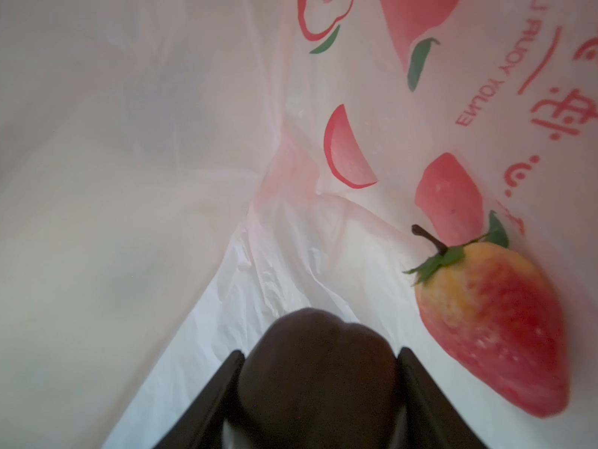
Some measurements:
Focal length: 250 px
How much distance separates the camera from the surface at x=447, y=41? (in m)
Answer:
Roughly 0.117m.
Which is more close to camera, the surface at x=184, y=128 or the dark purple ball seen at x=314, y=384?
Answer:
The dark purple ball seen at x=314, y=384.
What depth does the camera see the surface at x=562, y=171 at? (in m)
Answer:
Roughly 0.087m.
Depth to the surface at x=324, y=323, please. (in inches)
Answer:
Roughly 3.3in.
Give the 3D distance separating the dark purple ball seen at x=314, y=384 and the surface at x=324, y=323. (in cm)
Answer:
Roughly 1.7cm.
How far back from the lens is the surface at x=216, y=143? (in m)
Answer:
Roughly 0.362m.
